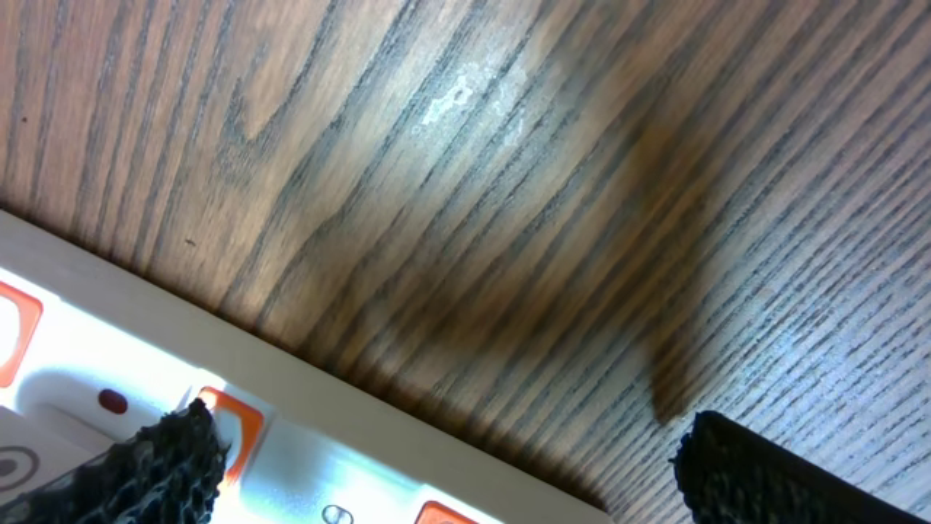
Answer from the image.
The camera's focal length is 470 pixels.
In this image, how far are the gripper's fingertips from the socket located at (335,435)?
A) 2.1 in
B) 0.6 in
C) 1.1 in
C
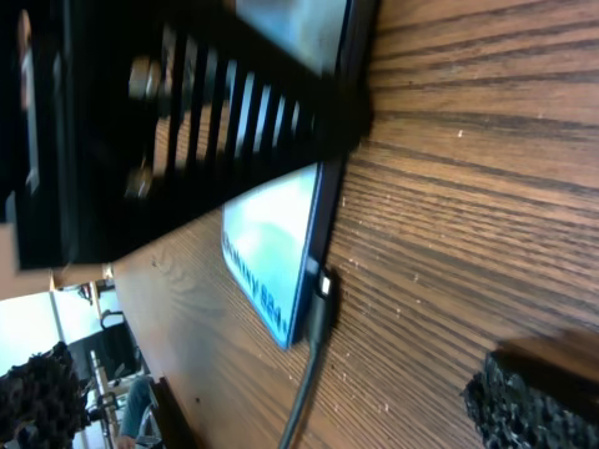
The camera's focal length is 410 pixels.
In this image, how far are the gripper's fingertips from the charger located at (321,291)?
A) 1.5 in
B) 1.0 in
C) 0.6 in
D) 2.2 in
D
